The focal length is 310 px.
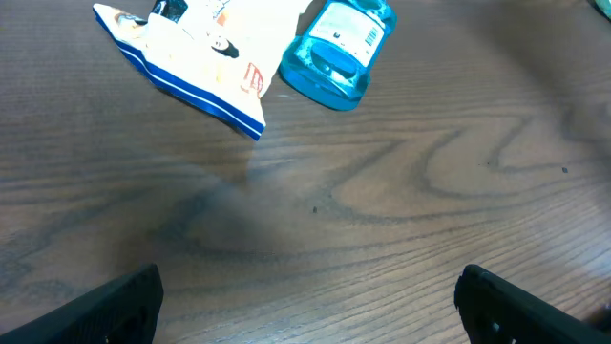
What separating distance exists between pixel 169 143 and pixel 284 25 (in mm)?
135

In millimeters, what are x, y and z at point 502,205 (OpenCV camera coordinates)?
(187, 32, 297)

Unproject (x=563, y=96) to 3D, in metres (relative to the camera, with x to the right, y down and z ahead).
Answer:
(0.334, -0.101, 0.401)

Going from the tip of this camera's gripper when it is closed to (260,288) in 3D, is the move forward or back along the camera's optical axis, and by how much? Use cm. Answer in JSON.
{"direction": "forward", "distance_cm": 11.0}

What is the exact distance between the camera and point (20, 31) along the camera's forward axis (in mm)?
222

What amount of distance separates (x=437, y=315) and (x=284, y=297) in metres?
0.121

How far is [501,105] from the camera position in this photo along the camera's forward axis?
0.356m

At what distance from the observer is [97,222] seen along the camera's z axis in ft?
0.629

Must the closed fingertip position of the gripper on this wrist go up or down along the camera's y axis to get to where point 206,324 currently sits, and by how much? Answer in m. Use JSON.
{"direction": "down", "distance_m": 0.059}

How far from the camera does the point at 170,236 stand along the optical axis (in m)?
0.201

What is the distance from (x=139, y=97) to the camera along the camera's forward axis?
23.0cm

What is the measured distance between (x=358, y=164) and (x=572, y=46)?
43.9 centimetres

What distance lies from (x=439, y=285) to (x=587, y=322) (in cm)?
15.4

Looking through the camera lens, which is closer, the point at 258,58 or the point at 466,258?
the point at 258,58

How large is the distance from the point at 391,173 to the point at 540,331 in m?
0.214

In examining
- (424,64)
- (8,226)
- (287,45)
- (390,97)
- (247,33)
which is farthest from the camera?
(424,64)

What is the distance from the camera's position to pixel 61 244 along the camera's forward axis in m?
0.182

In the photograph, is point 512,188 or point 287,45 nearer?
point 287,45

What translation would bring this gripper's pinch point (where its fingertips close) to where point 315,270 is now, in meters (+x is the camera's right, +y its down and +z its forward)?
(0.006, 0.036, 0.126)

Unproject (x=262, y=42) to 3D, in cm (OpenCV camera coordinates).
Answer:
(-3.6, -10.1, 23.9)

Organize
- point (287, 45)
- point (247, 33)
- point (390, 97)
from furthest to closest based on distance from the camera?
1. point (390, 97)
2. point (287, 45)
3. point (247, 33)

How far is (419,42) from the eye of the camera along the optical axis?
0.354 meters

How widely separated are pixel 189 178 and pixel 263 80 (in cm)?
8.6

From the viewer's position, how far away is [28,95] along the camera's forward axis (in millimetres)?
207

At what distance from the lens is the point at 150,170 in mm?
213

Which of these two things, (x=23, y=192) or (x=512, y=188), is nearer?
(x=23, y=192)

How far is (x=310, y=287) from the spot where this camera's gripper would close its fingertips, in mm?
129
